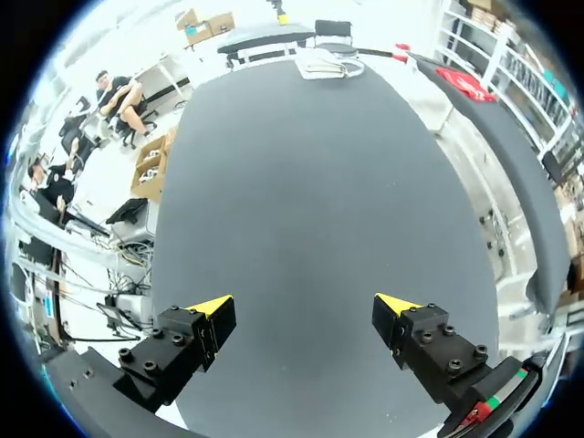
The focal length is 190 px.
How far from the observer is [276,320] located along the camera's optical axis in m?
0.257

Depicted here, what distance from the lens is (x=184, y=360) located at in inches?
1.96

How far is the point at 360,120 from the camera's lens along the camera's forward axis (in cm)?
40.2

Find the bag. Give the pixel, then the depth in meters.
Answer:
(328,67), 0.452 meters

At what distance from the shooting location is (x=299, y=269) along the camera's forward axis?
28.5cm

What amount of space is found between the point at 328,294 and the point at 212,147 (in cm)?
39.4

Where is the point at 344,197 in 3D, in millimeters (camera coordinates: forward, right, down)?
(326, 72, -51)

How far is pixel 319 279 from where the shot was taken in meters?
0.279

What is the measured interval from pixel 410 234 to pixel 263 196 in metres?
0.266

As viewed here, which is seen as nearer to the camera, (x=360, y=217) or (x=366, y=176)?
(x=360, y=217)

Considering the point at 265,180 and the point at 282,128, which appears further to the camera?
the point at 282,128

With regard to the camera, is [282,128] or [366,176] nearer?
[366,176]

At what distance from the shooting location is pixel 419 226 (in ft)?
0.998

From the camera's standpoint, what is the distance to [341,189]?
0.333 metres

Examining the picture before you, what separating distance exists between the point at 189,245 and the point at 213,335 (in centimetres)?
27.1

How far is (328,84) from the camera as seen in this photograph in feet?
1.552

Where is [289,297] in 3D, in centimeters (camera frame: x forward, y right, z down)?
(27.0, -1.9, 10.3)

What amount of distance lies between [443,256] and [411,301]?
109 millimetres
